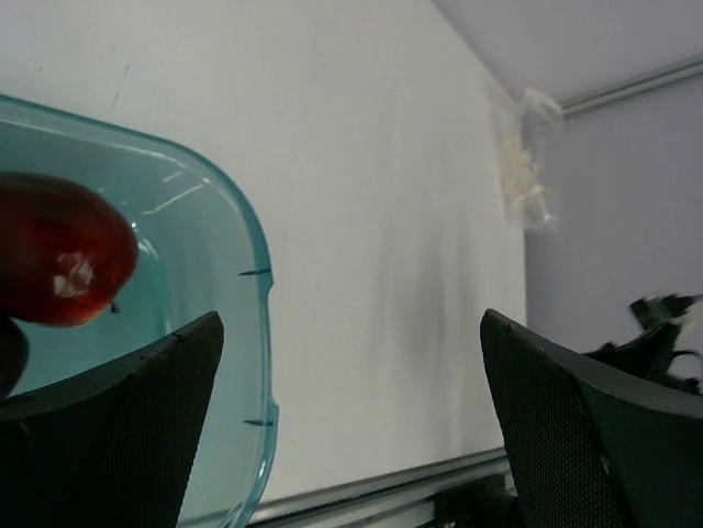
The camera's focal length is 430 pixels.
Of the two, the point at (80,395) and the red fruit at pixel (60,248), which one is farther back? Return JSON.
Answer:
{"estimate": "red fruit at pixel (60,248)"}
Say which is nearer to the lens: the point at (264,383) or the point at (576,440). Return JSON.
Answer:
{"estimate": "point at (576,440)"}
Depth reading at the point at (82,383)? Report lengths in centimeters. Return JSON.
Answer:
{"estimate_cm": 8.5}
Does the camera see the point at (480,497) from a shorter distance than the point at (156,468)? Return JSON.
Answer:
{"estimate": false}
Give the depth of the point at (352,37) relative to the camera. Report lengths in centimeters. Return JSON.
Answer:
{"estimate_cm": 51.6}
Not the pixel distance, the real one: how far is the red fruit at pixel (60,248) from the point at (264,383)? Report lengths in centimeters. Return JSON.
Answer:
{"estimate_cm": 14.0}
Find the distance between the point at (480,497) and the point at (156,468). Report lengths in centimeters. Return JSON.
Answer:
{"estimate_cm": 59.8}
